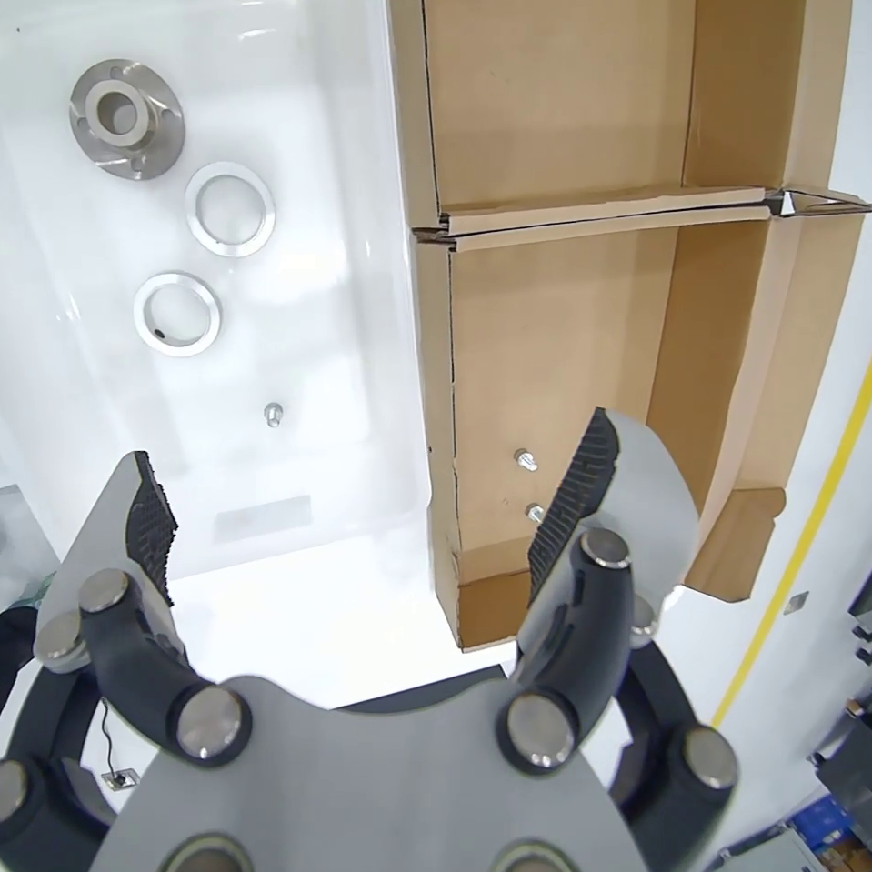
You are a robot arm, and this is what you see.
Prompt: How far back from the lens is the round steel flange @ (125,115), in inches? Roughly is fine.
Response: ~8in

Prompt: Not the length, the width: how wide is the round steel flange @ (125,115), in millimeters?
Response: ~54mm

